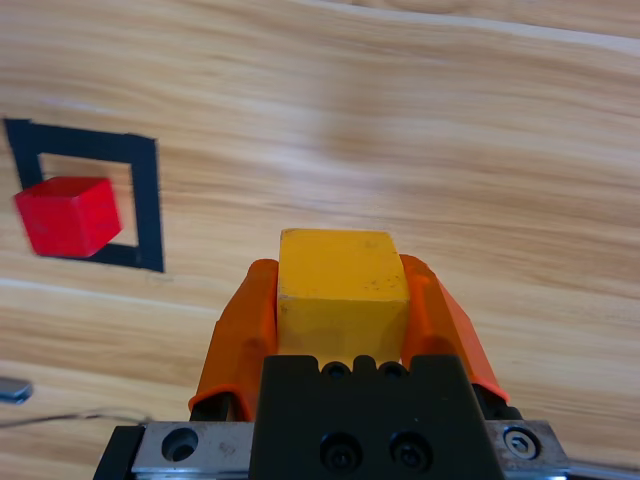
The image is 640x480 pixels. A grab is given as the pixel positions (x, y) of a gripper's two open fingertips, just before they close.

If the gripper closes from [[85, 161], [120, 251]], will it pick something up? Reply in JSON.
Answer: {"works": true}

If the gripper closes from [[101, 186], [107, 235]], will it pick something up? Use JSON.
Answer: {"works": false, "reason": "too_narrow"}

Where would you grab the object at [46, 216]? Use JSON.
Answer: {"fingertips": [[14, 186], [141, 201]]}

